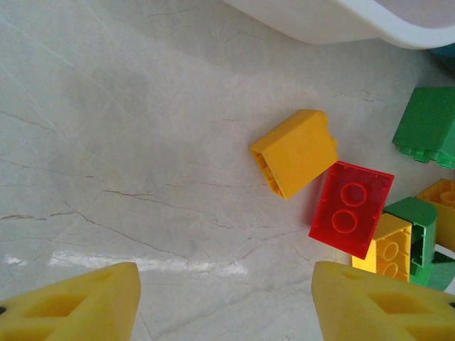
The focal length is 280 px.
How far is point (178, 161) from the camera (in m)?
0.136
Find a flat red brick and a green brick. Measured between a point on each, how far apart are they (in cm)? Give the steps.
Flat red brick: at (352, 209), depth ~ 15.3 cm
Green brick: at (430, 128), depth ~ 16.5 cm
Difference across the image ~ 7.1 cm
Depth difference = 16.5 - 15.3 = 1.2 cm
Total distance = sqrt(difference across the image**2 + depth difference**2) = sqrt(7.1**2 + 1.2**2) = 7.2 cm
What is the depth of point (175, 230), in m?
0.144
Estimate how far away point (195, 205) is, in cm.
14.4
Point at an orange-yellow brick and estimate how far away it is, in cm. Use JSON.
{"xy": [295, 153], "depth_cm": 14.0}
